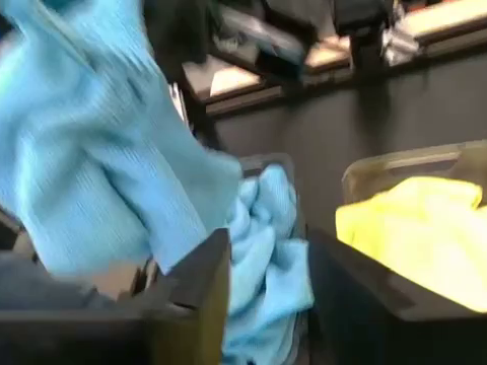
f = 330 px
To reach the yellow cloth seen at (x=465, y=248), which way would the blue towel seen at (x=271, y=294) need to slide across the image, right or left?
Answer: right
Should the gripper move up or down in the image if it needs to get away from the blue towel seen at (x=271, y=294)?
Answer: up
